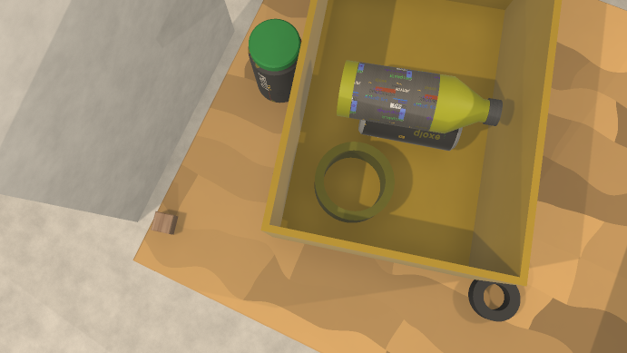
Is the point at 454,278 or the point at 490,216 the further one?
the point at 454,278

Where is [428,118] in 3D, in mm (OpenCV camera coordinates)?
(127, -64, 576)

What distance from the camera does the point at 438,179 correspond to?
0.692m

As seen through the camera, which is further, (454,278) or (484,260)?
(454,278)

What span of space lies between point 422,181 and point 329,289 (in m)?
0.187

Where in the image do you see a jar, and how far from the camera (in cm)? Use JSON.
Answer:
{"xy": [274, 57], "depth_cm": 57.9}

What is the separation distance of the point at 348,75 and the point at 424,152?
0.591ft

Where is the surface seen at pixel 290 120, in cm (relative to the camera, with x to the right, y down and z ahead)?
(-2.3, -5.8, 53.1)

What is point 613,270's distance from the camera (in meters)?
0.679

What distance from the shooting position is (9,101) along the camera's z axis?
2.279ft

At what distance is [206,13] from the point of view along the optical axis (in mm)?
1230

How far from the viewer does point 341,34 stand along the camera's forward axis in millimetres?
722

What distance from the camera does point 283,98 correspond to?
685mm

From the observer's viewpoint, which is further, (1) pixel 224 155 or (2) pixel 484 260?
(1) pixel 224 155

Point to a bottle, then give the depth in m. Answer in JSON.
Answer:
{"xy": [412, 99], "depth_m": 0.570}

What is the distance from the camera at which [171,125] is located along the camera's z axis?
133.4 cm

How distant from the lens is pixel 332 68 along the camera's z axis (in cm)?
71.5

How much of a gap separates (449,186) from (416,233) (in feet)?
0.252

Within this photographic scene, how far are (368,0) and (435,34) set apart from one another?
4.11 inches
